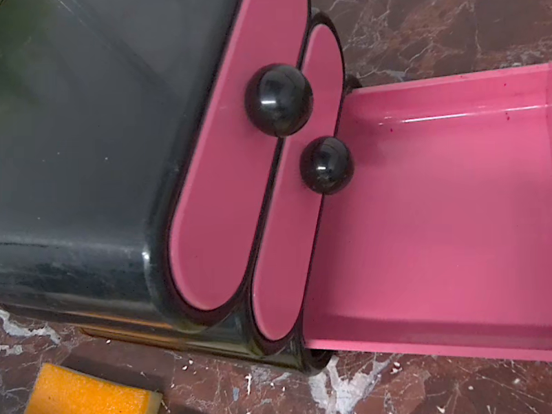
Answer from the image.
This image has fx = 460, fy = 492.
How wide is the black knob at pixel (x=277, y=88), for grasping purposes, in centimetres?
about 3 centimetres
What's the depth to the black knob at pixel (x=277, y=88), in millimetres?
about 202 millimetres
